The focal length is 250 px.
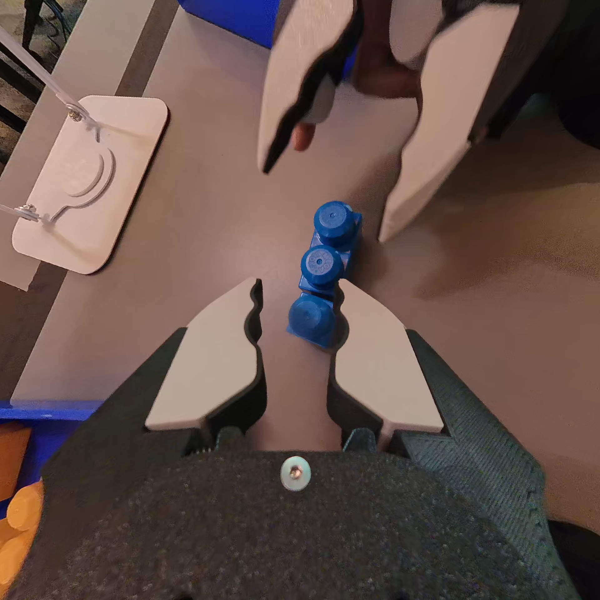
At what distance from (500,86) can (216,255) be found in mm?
223

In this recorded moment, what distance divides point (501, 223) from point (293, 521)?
23.7cm

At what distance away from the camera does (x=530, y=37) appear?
0.090 m

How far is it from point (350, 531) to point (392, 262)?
192mm

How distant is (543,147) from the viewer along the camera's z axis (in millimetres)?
196

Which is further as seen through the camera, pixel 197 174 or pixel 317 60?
pixel 197 174

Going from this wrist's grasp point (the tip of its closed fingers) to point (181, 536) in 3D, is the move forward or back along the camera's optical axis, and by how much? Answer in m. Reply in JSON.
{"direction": "back", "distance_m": 0.103}

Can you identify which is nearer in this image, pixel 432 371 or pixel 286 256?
pixel 432 371

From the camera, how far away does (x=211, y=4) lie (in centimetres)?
28.1

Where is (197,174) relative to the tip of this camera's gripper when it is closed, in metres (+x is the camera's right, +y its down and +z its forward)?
(-0.109, -0.127, 0.129)

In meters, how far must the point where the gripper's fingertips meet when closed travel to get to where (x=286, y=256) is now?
0.092

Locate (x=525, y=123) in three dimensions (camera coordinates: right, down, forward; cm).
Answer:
(18.1, -14.2, 20.2)

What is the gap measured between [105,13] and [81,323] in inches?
18.02

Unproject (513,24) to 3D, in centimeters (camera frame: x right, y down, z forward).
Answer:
(7.7, -10.0, 9.1)

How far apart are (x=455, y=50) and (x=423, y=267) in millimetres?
130

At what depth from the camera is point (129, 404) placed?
0.213ft

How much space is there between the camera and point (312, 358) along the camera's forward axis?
0.681 ft

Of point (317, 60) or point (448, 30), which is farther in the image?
point (317, 60)

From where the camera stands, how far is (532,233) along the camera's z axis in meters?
0.187

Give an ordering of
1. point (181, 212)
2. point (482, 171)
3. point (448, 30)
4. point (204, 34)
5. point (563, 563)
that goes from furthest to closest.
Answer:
point (204, 34) → point (181, 212) → point (482, 171) → point (563, 563) → point (448, 30)

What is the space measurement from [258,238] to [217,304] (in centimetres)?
14.9

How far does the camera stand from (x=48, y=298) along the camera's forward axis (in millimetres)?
288

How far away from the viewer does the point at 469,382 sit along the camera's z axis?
17.9cm

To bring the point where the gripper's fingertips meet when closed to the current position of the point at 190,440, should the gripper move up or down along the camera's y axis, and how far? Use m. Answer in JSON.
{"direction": "down", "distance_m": 0.042}

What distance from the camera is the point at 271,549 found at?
1.57 inches

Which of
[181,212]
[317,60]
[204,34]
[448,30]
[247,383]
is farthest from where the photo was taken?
[204,34]

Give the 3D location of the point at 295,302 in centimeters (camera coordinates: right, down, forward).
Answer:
(-0.3, 0.2, 16.0)
